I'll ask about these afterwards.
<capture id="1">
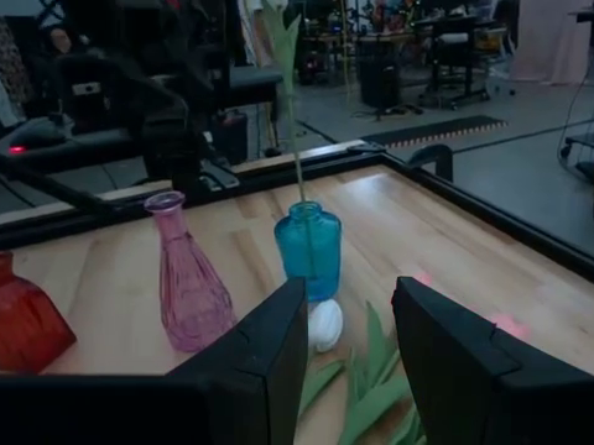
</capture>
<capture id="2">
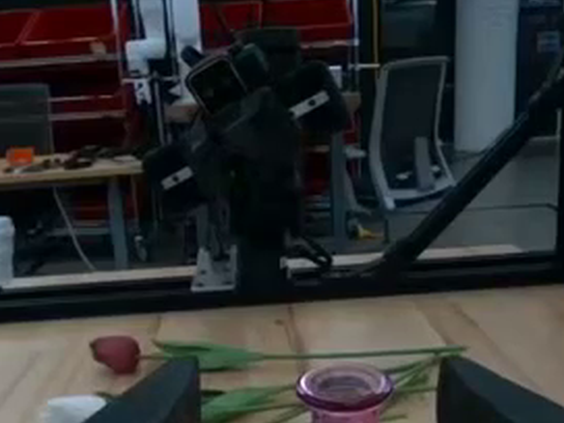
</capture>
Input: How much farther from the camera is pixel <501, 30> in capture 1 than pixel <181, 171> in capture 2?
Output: 3.60 m
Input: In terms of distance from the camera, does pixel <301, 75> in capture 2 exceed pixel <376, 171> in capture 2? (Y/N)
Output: N
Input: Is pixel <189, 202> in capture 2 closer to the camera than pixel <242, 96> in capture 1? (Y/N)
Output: Y
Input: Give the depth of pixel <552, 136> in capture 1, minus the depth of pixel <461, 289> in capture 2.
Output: 2.38 m
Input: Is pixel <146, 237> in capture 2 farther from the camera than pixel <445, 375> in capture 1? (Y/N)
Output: Y
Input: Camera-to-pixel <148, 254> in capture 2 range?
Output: 3.46 m
